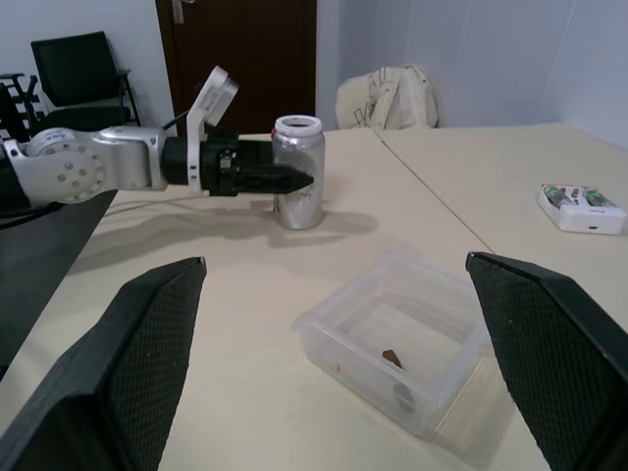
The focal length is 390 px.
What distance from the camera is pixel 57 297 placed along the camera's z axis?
315mm

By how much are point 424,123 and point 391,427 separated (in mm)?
1098

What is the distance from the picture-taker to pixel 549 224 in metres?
0.433

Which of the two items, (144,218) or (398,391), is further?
(144,218)

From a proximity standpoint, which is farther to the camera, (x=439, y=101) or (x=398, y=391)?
(x=439, y=101)

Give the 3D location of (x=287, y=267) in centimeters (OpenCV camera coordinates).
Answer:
(-1.9, 3.1, 35.2)

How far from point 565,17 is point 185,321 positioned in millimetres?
948

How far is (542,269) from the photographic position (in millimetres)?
80

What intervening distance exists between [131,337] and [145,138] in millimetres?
334

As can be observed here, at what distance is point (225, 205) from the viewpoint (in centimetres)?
45.2

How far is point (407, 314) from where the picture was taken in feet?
0.971

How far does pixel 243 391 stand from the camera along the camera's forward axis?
0.789 ft

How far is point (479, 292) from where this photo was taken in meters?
0.098

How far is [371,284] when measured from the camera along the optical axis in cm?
31.4

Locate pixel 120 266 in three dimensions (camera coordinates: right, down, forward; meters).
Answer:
(-0.172, 0.030, 0.350)

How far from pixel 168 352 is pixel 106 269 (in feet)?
1.023

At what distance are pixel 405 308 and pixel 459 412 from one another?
3.46 inches

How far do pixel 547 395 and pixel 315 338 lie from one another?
189 mm

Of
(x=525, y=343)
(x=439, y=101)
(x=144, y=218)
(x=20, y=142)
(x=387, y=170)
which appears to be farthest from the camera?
(x=439, y=101)

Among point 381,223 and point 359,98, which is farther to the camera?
point 359,98

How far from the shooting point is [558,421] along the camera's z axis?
0.067 metres

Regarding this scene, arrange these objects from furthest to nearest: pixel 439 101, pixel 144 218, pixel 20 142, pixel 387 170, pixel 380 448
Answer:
pixel 439 101, pixel 387 170, pixel 144 218, pixel 20 142, pixel 380 448

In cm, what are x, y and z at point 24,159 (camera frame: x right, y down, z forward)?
(-23.4, -6.1, 31.4)
